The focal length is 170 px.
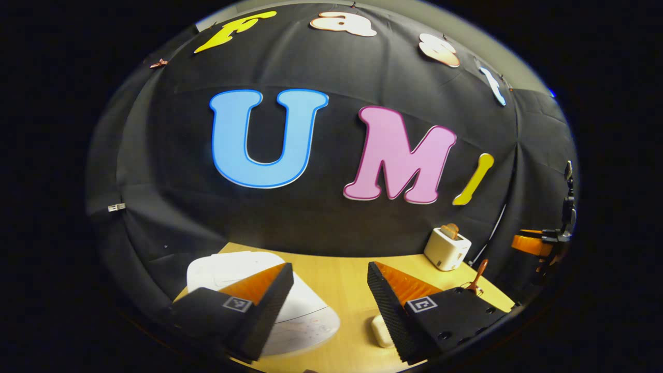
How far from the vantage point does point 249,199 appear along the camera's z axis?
466mm

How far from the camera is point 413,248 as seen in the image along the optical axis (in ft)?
2.125

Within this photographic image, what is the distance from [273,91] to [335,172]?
312 millimetres

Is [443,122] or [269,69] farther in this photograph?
[443,122]

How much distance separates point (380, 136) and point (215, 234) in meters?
0.716

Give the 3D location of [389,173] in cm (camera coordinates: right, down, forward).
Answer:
(17.5, -5.5, 47.1)

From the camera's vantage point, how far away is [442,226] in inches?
22.94

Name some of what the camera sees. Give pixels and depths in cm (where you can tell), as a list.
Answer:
- wooden spoon (483,266)
- wooden table (336,274): 55.0 cm
- white toaster (446,248): 50.5 cm
- white rice cooker (243,269)

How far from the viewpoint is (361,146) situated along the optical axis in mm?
433

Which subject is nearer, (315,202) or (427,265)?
(315,202)

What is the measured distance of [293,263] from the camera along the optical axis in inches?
22.47

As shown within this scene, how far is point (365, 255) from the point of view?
2.086ft

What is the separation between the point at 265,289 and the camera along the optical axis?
0.085 m

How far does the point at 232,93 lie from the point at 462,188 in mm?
858

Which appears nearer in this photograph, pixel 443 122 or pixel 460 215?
pixel 443 122

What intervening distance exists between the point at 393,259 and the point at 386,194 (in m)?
0.386

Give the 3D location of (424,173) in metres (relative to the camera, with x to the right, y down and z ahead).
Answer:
(0.308, -0.062, 0.478)

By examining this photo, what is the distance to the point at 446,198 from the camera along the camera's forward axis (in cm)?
52.0
